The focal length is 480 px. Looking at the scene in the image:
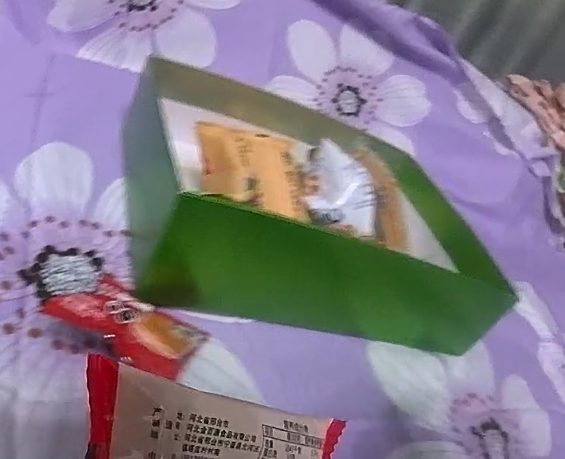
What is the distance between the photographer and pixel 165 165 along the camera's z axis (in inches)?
8.98

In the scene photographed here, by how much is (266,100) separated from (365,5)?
30.1cm

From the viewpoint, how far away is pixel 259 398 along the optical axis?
8.82 inches

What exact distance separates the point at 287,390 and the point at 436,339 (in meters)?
0.144

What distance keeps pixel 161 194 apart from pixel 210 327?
2.97 inches

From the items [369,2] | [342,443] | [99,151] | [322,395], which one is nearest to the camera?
[342,443]

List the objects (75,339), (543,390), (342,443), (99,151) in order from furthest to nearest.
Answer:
(543,390), (99,151), (342,443), (75,339)

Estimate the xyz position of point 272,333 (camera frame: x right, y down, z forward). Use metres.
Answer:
(-0.005, 0.058, 0.267)

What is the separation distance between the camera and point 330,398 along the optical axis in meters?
0.248

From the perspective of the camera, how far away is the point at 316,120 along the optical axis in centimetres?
41.9

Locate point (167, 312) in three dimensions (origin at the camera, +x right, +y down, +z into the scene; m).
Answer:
(-0.059, 0.042, 0.241)

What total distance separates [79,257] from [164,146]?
7.5cm

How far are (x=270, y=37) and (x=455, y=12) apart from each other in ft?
2.577

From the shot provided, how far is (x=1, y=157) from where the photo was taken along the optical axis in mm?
271

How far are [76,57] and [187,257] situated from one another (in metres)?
0.372

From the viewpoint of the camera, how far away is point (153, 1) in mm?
517

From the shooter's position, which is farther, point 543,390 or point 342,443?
point 543,390

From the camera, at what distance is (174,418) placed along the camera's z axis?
99mm

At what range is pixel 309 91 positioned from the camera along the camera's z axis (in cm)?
62.0

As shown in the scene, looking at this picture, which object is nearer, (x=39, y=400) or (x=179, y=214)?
(x=39, y=400)

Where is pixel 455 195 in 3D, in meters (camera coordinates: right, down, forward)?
(0.251, -0.061, 0.672)

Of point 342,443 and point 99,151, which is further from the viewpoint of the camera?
point 99,151

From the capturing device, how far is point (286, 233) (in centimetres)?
23.0
